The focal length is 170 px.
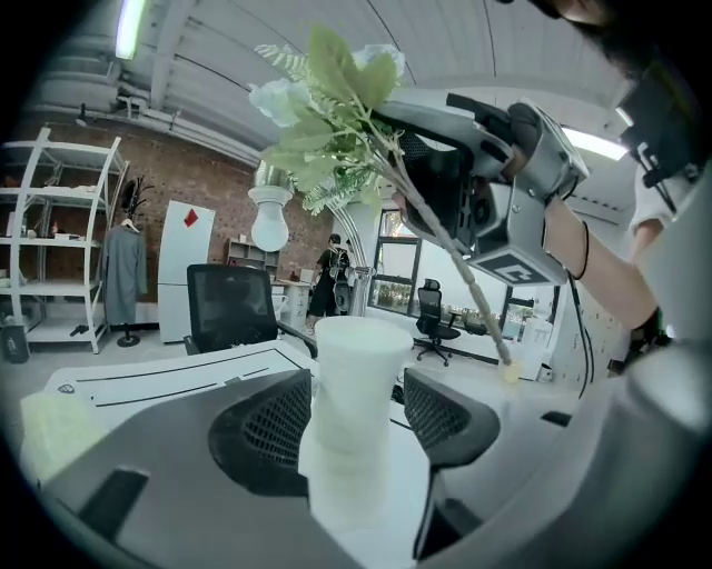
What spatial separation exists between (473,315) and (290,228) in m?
3.622

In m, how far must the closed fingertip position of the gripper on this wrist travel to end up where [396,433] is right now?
0.215

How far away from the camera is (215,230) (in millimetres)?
1875

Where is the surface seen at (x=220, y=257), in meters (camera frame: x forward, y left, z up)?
(2.010, 1.986, 0.430)

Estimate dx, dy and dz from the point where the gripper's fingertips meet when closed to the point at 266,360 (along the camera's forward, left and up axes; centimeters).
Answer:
(25.2, 23.3, -12.6)

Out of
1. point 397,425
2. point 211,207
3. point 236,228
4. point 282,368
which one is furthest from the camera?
point 236,228

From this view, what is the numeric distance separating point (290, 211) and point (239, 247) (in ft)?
3.806

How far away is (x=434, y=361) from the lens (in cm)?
215.5

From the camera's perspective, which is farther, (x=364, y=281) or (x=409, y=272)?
(x=409, y=272)

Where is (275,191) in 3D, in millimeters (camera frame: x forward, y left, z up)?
(175, 101, 115)

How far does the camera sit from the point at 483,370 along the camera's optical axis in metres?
1.990

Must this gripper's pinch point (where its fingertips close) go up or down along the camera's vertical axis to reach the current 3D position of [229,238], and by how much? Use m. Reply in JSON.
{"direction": "up", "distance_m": 0.771}

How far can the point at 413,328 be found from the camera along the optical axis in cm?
298.2

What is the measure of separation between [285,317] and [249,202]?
1.960 meters

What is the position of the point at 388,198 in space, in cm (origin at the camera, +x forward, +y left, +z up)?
(302.0, -57.8, 172.5)

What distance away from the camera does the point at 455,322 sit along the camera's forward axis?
2.699 metres

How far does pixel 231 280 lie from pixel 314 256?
2.829m

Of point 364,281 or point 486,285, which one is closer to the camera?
point 364,281

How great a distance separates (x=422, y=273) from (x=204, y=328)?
311.4 cm

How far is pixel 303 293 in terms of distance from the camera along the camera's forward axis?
9.195ft

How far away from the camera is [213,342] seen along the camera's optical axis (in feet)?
2.029

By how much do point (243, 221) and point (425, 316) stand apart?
3127 mm

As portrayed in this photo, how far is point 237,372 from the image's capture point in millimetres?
282

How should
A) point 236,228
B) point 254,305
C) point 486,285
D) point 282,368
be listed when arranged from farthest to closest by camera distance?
point 486,285 → point 236,228 → point 254,305 → point 282,368

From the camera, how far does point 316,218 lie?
339.1 centimetres

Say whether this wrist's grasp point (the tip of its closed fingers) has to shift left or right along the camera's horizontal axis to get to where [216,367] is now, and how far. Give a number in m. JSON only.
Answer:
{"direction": "left", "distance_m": 0.315}

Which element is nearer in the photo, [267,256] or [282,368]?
[282,368]
